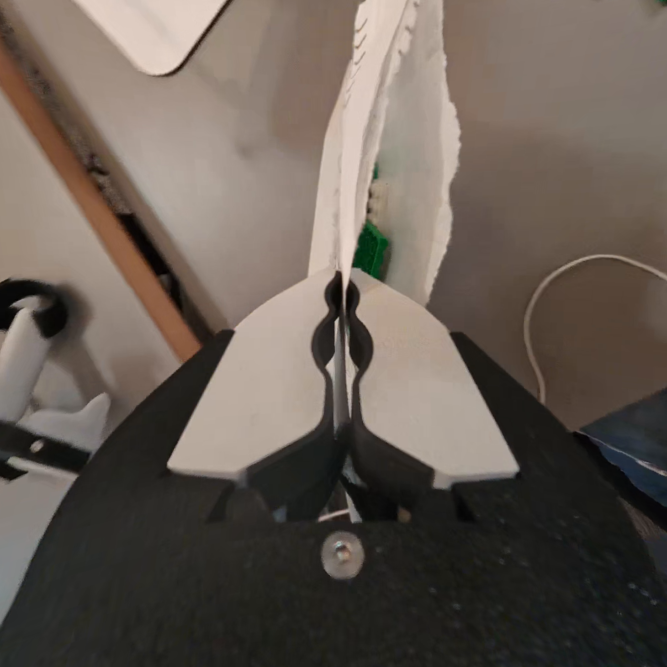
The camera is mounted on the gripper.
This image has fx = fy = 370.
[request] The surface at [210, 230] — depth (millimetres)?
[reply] about 306 millimetres
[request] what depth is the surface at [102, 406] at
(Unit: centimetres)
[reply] about 29.4 centimetres
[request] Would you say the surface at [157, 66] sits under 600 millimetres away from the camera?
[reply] yes
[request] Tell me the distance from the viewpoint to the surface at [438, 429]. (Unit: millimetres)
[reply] about 73 millimetres
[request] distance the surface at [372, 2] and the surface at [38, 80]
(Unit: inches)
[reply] about 14.5 inches
